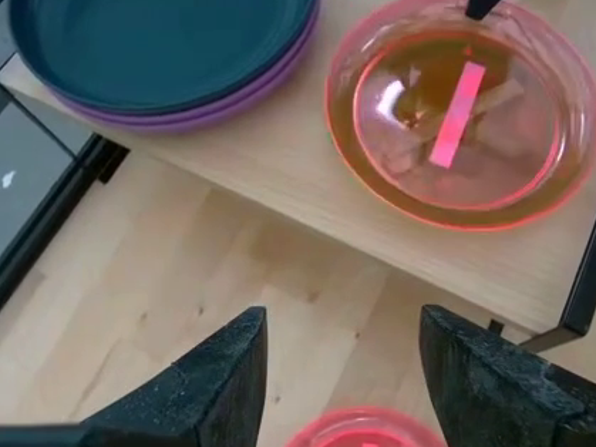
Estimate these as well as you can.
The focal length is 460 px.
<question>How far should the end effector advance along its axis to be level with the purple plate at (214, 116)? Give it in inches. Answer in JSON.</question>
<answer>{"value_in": 7.2}</answer>
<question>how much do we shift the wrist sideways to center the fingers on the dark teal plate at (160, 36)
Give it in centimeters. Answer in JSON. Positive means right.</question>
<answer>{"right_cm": -10.7}</answer>
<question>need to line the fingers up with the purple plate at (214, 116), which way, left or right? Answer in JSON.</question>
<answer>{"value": "left"}</answer>
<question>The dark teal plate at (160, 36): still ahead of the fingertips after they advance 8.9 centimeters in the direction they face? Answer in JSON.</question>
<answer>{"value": true}</answer>
